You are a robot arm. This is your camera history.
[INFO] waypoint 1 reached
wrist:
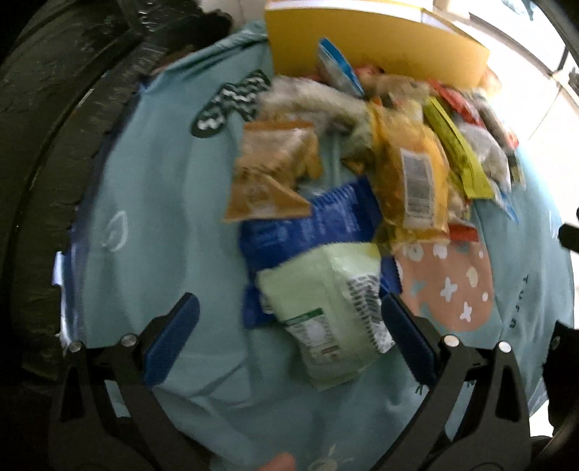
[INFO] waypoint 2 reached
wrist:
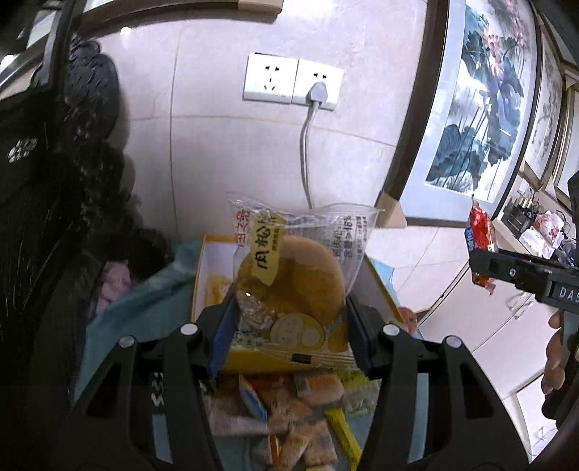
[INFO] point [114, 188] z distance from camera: 29.4 centimetres
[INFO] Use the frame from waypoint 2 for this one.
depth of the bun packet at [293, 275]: 9.4 centimetres
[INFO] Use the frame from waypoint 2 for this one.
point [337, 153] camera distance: 43.1 centimetres
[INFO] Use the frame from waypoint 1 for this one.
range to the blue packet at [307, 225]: 14.7 centimetres
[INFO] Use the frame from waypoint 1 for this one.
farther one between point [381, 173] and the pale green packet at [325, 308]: Point [381, 173]
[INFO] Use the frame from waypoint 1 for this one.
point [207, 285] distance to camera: 16.6 centimetres
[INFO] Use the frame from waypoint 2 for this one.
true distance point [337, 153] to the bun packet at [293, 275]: 39.3 centimetres
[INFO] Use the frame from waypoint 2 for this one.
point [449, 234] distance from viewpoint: 68.7 centimetres
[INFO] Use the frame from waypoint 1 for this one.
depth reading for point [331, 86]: 20.6 centimetres
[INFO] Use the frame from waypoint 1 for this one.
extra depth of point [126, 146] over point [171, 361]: 16.5 centimetres
